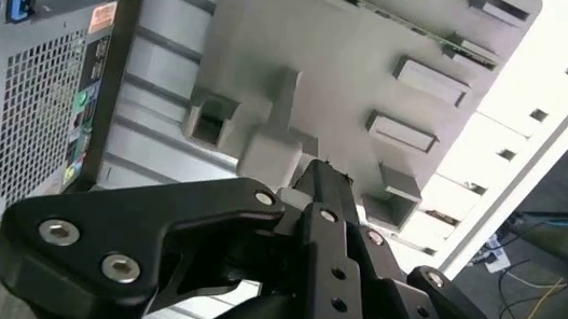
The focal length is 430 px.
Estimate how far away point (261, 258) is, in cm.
11.1
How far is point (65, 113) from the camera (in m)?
0.293
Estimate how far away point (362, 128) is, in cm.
35.4
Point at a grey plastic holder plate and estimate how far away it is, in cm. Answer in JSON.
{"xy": [271, 25], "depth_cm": 31.6}
